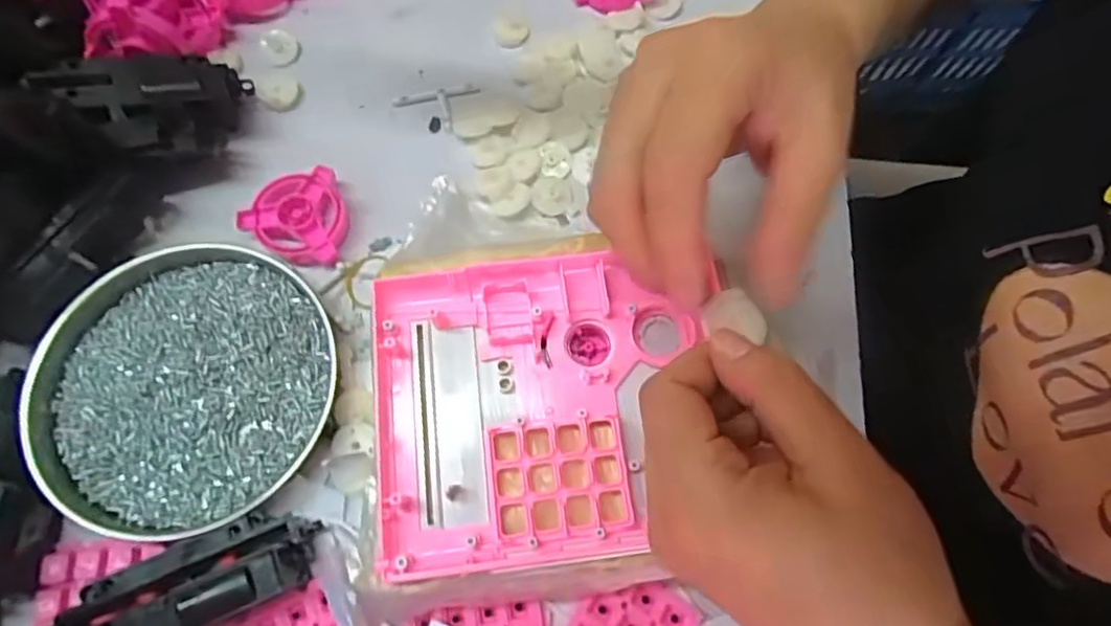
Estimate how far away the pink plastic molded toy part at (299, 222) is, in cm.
32.0
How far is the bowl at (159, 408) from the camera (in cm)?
28.6
